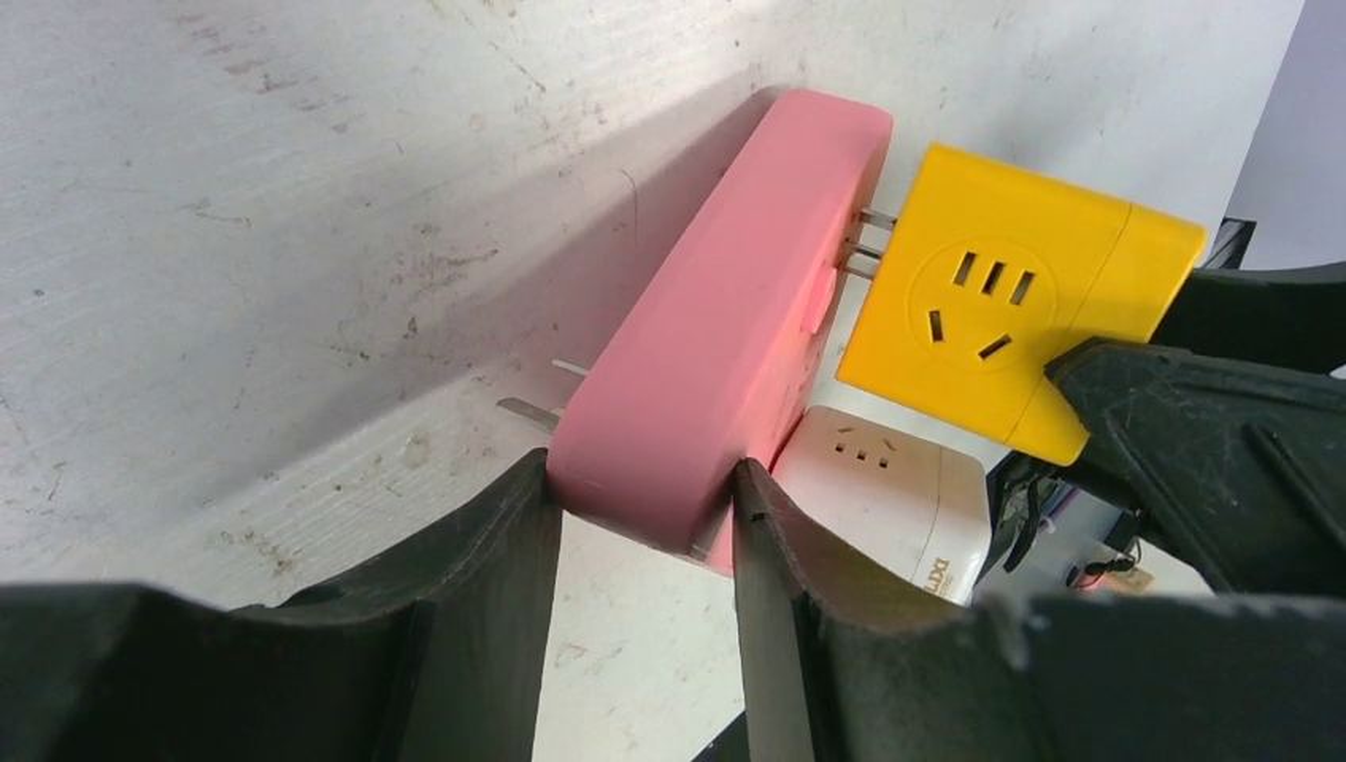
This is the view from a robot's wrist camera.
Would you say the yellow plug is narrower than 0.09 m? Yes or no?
Yes.
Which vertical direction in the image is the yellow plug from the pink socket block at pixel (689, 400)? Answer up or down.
Up.
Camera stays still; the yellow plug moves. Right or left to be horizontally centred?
Left.
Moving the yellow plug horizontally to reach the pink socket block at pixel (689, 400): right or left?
Left.
